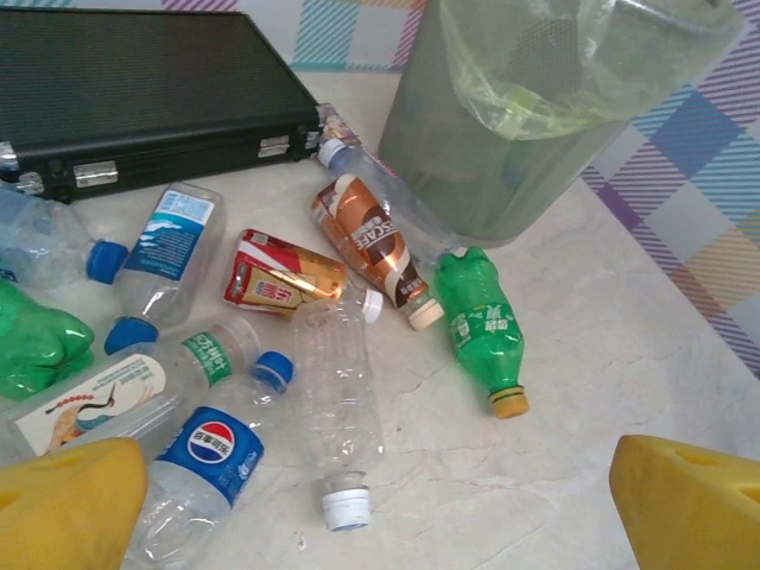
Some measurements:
To bring the Pepsi bottle at column 208, row 456 to the horizontal middle of the image, push it to the right.
Pushing the Pepsi bottle at column 208, row 456 to the brown-labelled bottle at column 374, row 244 moves it, in depth from the camera, farther
With the red-labelled bottle at column 279, row 277 as the reference, the green bottle at column 486, row 339 lies to the right in the picture.
Taking the brown-labelled bottle at column 374, row 244 as reference, the Pepsi bottle at column 208, row 456 appears on the left side in the photo.
Pushing the Pepsi bottle at column 208, row 456 to the green bottle at column 486, row 339 moves it, in depth from the camera, farther
Vertical direction in the photo, the brown-labelled bottle at column 374, row 244 to the Pepsi bottle at column 208, row 456: down.
The vertical direction in the picture that takes the green bottle at column 486, row 339 to the brown-labelled bottle at column 374, row 244 is up.
